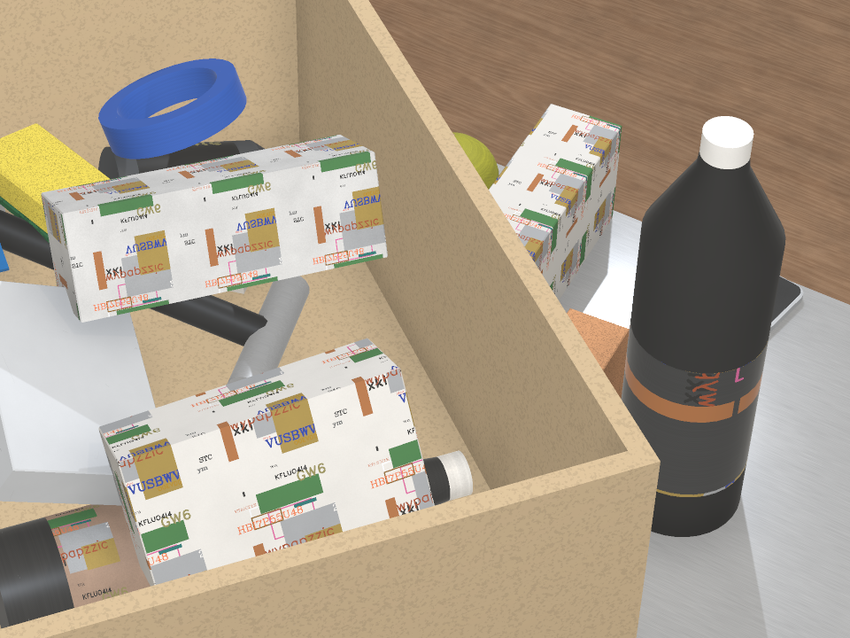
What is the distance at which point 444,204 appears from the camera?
4.676 feet

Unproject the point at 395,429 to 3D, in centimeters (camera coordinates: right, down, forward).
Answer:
(-1.7, 6.5, 128.6)

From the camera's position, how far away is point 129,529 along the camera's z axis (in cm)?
131.6

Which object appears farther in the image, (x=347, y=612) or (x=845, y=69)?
(x=845, y=69)

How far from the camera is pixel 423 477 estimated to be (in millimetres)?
1300

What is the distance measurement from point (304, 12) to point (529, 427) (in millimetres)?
429

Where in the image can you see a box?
(214, 226)

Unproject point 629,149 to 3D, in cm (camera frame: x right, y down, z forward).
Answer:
(30.1, -25.0, 321.8)

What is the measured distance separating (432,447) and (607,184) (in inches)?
10.61

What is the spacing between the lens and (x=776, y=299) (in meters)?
1.62

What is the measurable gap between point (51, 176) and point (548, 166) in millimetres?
359

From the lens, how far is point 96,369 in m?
1.35

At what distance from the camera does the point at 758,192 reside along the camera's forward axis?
4.266 feet

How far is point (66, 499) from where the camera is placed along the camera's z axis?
1.31m

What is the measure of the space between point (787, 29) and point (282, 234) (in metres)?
2.20

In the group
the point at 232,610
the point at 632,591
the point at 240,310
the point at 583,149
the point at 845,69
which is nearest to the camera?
the point at 232,610

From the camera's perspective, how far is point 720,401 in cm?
137.4

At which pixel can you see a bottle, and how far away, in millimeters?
(703,329), 1329 millimeters

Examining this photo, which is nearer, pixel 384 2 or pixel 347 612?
pixel 347 612
